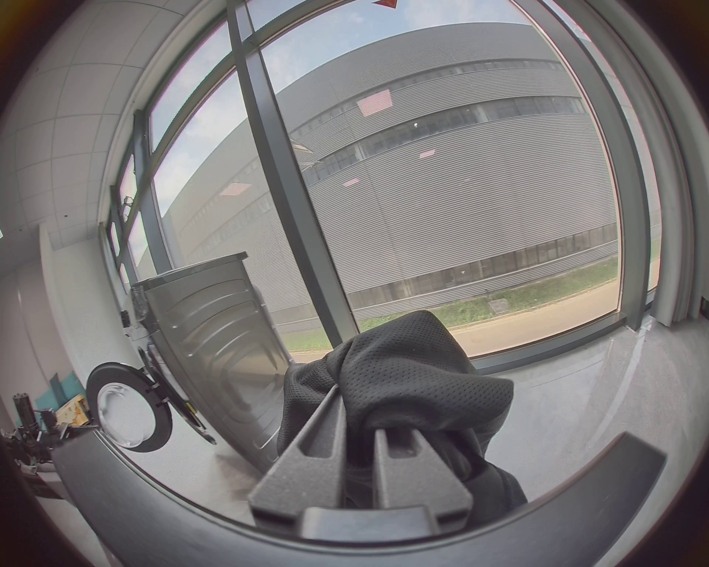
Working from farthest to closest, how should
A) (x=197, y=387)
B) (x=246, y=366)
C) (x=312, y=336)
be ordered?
(x=312, y=336), (x=246, y=366), (x=197, y=387)

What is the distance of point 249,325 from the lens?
586 mm

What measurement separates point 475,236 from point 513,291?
0.28 m

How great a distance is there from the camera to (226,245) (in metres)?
1.01

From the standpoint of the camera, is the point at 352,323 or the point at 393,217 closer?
the point at 393,217

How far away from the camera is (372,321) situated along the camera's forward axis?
872 millimetres

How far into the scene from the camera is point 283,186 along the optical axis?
633mm

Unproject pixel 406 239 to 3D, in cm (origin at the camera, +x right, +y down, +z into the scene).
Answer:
(19.0, -16.4, 70.9)

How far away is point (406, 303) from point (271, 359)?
57.4 centimetres

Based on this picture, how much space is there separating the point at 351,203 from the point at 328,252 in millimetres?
232

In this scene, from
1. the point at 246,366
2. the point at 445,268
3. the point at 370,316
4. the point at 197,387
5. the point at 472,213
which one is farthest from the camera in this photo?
the point at 370,316

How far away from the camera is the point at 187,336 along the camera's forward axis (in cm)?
38.9

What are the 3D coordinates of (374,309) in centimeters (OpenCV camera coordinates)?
(8.1, 11.9, 84.8)

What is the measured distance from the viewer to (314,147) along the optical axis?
673 millimetres

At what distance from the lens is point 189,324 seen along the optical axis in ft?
1.32

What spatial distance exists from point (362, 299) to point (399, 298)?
0.17m

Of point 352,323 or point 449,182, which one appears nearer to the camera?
point 449,182

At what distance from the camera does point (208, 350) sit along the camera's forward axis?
16.97 inches

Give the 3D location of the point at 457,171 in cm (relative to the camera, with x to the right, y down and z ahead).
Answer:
(35.6, -39.4, 57.5)

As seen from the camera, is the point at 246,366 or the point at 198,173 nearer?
the point at 246,366

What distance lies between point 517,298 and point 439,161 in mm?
614

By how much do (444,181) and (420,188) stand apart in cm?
8.9

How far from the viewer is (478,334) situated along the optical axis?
2.429ft
